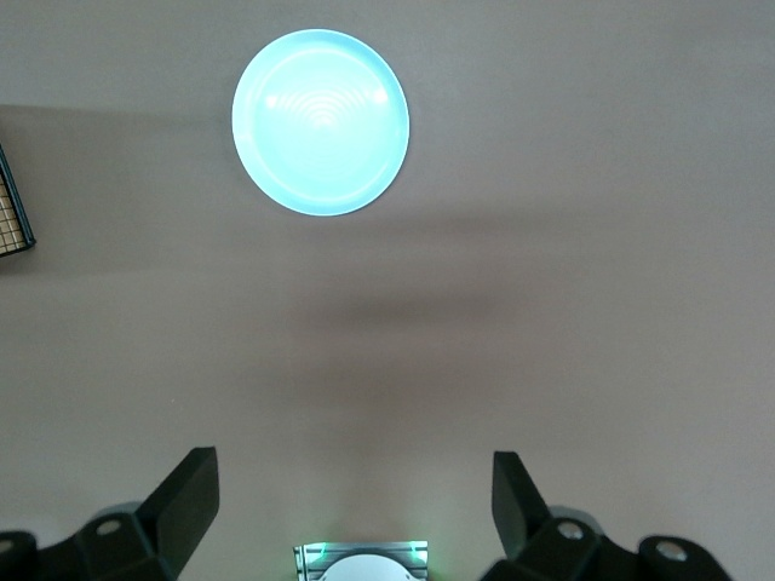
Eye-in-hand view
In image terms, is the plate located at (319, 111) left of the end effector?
Yes.

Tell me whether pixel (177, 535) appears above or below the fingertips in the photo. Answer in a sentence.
Pixel (177, 535) appears below the fingertips in the photo.

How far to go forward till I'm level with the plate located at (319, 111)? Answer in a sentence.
Ignoring sideways offset, the plate located at (319, 111) is ahead of the fingertips along the tool axis by 14.4 inches.

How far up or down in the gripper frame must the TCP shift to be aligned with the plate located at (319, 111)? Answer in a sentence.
Looking through the wrist camera, the vertical separation between the gripper's forward line and the plate located at (319, 111) is 8.4 inches up.

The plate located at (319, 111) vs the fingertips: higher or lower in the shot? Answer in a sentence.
In the shot, the plate located at (319, 111) appears higher than the fingertips.

